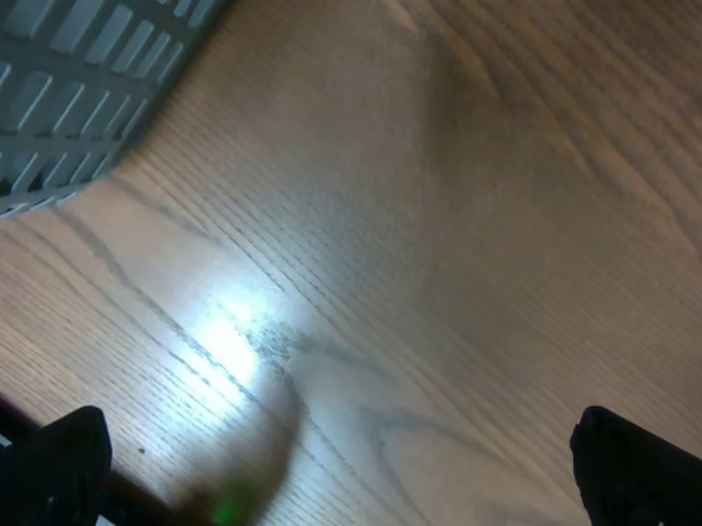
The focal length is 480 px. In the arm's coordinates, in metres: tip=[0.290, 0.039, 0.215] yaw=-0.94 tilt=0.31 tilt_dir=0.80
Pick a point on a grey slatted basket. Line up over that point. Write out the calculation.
Grey slatted basket: at (15, 87)
Spot straight below the gripper: (353, 266)
Offset right in the image ≈ -0.116 m
Offset up in the image ≈ 0.084 m
Image right, in the arm's axes = (cos(yaw), sin(yaw)) = (cos(-0.94), sin(-0.94)) = (0.590, -0.808)
Image up, in the arm's axes = (-sin(yaw), cos(yaw)) = (0.808, 0.590)
Move = offset right × image right + offset up × image up = -0.116 × (0.590, -0.808) + 0.084 × (0.808, 0.590) = (-0.001, 0.143) m
New position = tip + move = (0.290, 0.039) + (-0.001, 0.143) = (0.289, 0.182) m
Length of the move = √((-0.001)² + 0.143²) = 0.143 m
Already lined up (within 0.02 m)? 0.143 ≥ 0.02, so no
